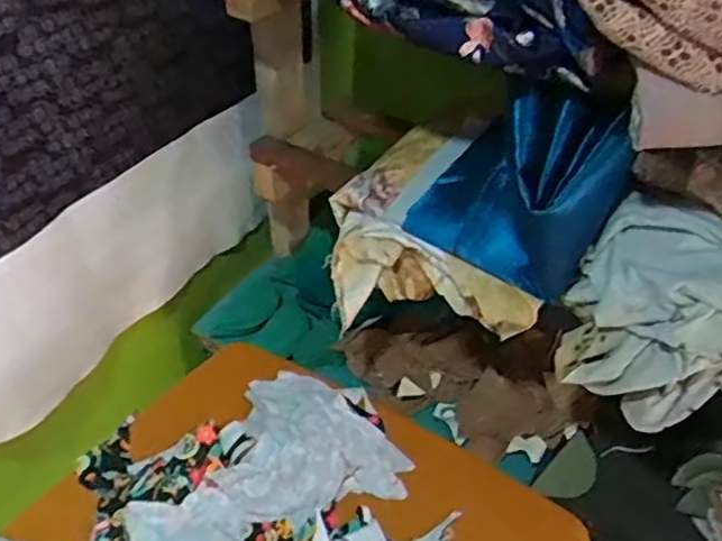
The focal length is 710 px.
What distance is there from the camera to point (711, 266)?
2.046ft

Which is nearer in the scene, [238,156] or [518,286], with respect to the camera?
[518,286]

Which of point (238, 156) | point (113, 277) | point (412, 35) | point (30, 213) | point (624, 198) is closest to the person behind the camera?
point (412, 35)

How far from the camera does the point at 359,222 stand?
764 mm

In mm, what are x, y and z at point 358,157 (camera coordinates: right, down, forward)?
(-4, -204, 1286)

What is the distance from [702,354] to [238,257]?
2.366 feet

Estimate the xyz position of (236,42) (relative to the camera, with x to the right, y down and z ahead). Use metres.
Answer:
(-0.159, -0.291, 0.910)

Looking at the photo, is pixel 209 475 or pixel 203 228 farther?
pixel 203 228

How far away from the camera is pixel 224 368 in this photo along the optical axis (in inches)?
35.24

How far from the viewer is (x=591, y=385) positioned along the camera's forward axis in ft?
2.257

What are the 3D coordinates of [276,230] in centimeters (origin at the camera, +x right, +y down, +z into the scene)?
(-12.8, -6.1, 108.8)

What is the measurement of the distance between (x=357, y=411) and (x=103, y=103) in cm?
44.6

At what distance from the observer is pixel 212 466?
2.304ft

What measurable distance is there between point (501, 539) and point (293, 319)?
1.372 ft

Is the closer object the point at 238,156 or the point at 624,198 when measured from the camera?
the point at 624,198

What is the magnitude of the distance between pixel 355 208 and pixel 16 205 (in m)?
0.349

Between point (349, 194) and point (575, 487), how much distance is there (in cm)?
43.3

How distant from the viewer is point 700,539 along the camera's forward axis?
76.2 cm

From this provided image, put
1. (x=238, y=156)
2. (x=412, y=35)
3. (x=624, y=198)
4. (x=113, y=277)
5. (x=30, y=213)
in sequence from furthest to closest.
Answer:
(x=238, y=156) > (x=113, y=277) > (x=30, y=213) > (x=624, y=198) > (x=412, y=35)

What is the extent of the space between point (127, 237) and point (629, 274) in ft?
2.013

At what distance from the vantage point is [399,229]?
0.736 m

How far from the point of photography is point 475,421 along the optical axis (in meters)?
0.897

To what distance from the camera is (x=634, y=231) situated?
0.662 m
